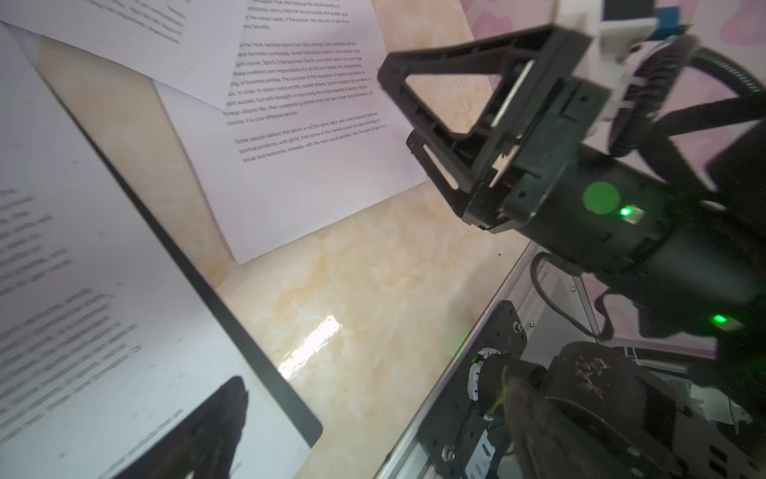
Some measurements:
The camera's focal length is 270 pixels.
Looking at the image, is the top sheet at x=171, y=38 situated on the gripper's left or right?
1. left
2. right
1.
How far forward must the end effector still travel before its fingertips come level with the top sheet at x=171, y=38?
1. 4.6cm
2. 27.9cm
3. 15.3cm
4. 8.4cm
3.
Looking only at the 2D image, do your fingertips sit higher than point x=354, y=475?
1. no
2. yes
2.
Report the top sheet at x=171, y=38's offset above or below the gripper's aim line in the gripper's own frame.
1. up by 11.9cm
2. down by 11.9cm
1.
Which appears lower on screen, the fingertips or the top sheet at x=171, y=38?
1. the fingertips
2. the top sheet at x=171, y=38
1.
